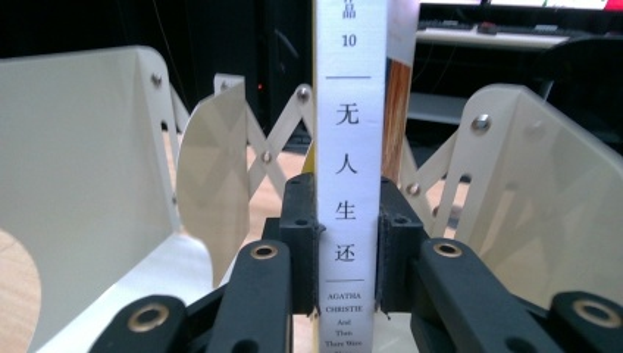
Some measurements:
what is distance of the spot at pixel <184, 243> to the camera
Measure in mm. 296 mm.
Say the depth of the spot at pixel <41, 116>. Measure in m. 0.178 m.
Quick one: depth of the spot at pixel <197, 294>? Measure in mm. 248 mm.
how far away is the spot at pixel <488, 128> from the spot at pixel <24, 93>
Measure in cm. 25.3 cm.
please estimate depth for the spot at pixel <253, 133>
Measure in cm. 25.0 cm.
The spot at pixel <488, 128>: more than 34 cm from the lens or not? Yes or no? No.
